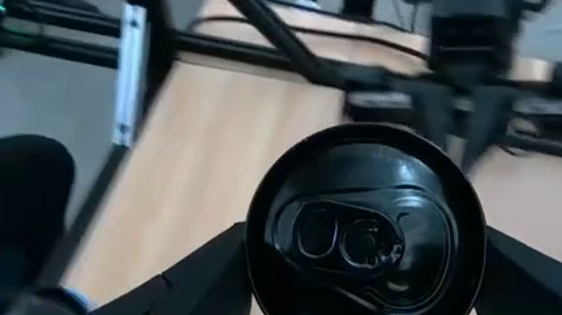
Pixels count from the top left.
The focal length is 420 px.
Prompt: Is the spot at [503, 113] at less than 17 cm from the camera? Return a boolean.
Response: False

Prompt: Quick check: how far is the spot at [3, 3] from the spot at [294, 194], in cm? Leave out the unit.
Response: 63.6

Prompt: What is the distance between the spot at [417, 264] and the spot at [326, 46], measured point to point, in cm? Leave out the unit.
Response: 53.9

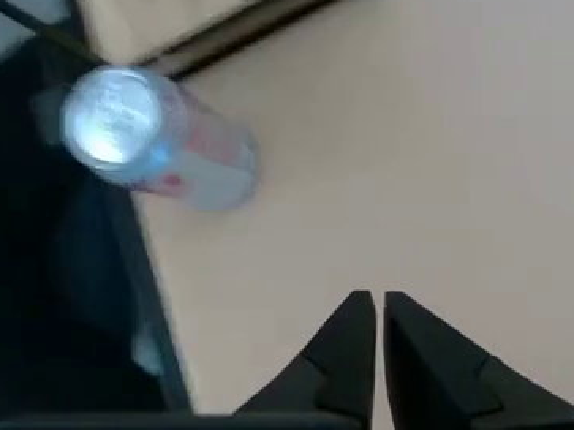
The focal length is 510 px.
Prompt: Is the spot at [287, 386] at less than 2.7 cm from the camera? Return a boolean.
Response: False

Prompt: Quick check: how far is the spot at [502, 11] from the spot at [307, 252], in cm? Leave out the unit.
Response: 20.0

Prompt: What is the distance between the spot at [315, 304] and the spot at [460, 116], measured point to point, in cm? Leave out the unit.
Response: 15.5

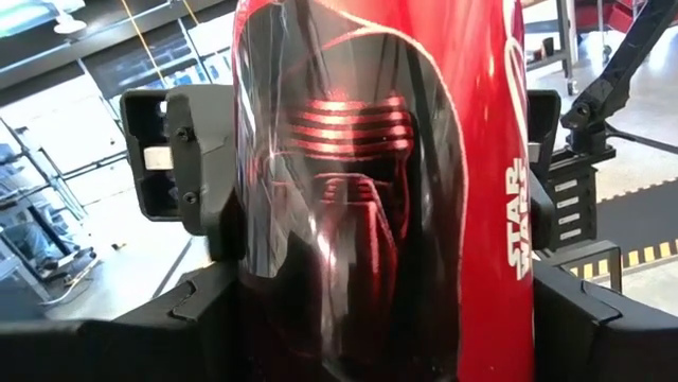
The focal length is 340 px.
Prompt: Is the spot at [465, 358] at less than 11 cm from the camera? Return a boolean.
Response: True

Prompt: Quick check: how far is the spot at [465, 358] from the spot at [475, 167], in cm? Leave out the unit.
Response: 3.7

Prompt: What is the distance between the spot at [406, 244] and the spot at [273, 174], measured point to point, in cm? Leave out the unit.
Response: 3.0

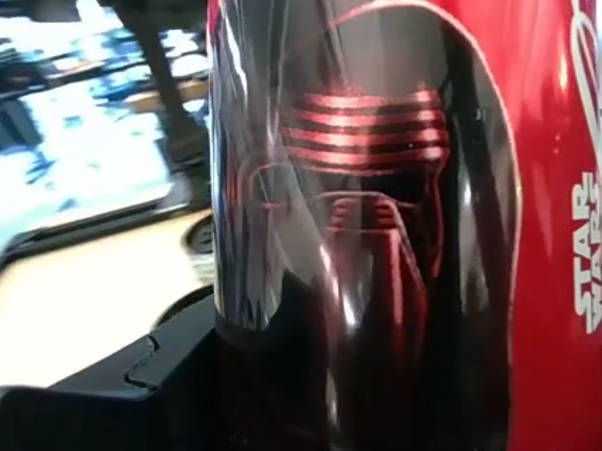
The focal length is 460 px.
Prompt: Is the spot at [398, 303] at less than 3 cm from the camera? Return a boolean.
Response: False

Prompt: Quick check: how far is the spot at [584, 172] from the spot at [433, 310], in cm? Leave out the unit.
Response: 3.1

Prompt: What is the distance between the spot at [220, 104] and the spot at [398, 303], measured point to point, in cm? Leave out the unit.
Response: 4.3

